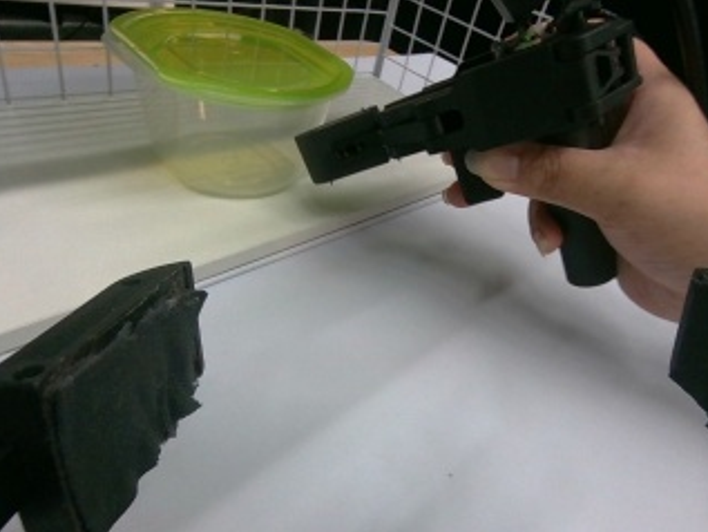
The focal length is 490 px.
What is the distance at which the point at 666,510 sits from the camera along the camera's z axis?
0.181 m

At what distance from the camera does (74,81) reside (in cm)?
29.8

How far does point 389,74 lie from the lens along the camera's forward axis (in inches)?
19.24

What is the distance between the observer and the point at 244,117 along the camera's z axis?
8.35 inches

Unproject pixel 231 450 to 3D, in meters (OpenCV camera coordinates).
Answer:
(-0.041, 0.062, 0.165)

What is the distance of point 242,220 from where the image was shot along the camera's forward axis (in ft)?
0.786

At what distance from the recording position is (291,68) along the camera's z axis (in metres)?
0.257

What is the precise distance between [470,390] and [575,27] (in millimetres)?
146

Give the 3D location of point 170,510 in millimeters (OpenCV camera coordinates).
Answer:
(-54, 73, 147)

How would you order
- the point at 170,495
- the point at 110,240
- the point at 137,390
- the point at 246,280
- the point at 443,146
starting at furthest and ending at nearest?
the point at 246,280, the point at 110,240, the point at 443,146, the point at 170,495, the point at 137,390

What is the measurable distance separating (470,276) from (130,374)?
224 mm

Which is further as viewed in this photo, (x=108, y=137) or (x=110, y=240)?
(x=108, y=137)

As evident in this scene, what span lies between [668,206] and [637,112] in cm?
4.0

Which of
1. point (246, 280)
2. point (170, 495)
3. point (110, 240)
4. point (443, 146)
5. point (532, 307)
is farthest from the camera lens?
point (532, 307)

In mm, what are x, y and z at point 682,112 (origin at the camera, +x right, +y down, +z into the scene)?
(123, -58, 172)

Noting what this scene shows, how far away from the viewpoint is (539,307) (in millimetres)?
263

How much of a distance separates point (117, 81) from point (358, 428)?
264 mm

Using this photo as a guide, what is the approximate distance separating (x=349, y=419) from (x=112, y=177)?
0.529ft

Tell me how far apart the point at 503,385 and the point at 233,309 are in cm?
12.4

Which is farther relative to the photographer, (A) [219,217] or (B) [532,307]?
(B) [532,307]

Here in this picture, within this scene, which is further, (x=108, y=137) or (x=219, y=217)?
(x=108, y=137)

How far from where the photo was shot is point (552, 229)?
217 millimetres

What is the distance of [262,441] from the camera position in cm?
17.0
